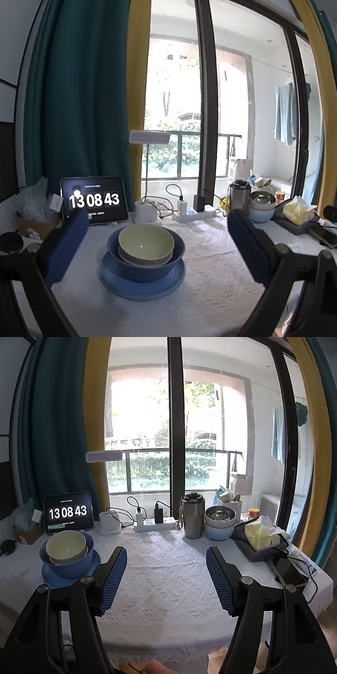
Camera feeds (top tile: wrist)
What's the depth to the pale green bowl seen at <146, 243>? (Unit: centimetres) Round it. Its depth is about 39 centimetres.
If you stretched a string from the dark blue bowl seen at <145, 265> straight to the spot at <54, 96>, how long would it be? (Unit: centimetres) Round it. Straight line: 64 centimetres.
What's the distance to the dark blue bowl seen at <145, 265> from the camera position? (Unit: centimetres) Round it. About 31 centimetres from the camera.
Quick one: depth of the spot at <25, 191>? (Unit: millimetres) 428 millimetres.
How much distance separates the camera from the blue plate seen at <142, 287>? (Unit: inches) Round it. Close to 13 inches.
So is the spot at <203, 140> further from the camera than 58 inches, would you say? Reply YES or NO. NO
